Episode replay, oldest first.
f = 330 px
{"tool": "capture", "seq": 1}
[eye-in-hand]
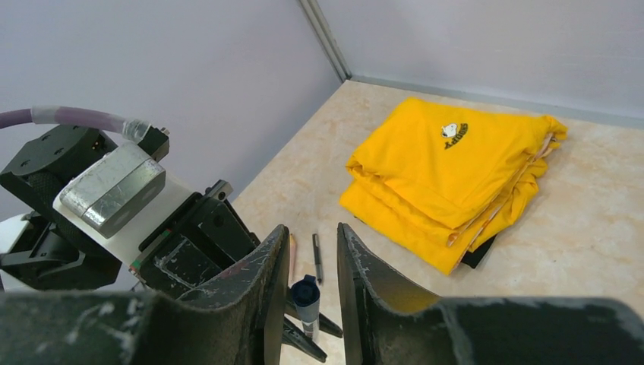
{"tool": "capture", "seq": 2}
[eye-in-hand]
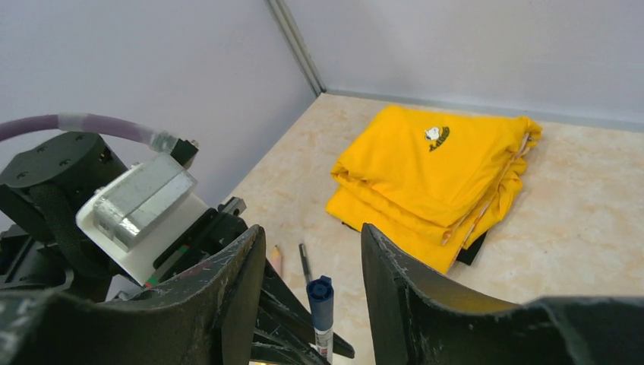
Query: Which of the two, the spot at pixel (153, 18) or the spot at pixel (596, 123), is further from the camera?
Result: The spot at pixel (153, 18)
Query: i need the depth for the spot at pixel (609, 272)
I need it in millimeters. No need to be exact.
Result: 391mm
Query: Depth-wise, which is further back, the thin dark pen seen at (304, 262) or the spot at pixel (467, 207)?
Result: The thin dark pen seen at (304, 262)
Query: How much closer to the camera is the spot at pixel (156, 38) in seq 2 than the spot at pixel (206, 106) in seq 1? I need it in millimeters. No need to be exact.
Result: 107mm
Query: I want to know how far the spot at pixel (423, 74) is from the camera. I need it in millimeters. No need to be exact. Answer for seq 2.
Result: 707mm
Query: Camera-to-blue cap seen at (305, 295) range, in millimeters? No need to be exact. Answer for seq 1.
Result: 144mm
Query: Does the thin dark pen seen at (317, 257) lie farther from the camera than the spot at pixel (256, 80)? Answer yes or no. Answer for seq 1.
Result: No
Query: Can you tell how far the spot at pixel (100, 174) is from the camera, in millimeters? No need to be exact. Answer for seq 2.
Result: 212mm
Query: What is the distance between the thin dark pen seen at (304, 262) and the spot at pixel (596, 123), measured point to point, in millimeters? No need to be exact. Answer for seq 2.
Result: 538mm
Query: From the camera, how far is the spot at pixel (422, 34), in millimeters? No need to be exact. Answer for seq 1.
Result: 667mm
